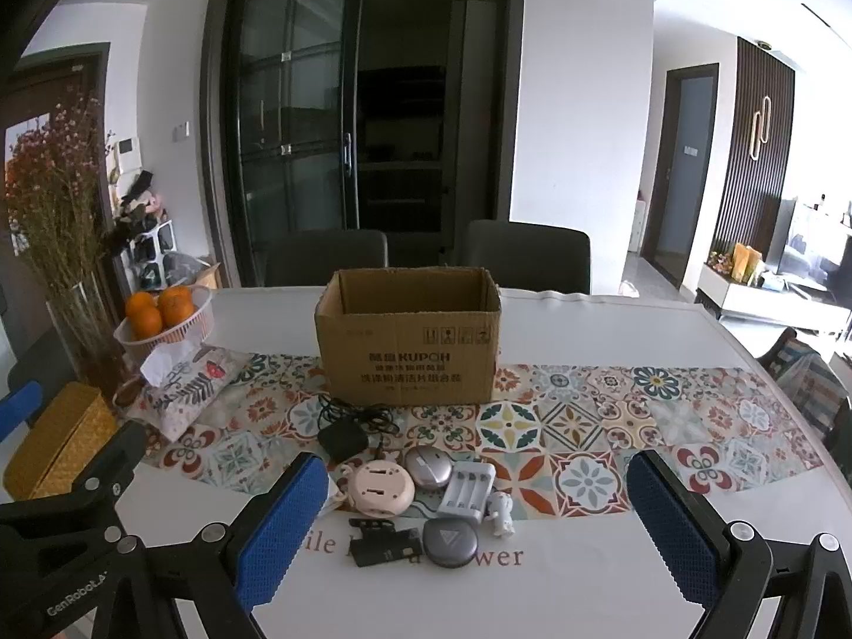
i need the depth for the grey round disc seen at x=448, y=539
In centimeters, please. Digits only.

31.8

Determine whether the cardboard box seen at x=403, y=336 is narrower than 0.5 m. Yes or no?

yes

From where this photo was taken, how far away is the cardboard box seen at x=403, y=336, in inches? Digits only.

17.0

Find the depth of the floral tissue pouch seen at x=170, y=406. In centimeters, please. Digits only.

38.6

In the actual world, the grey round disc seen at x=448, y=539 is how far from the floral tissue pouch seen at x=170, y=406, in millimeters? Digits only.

436

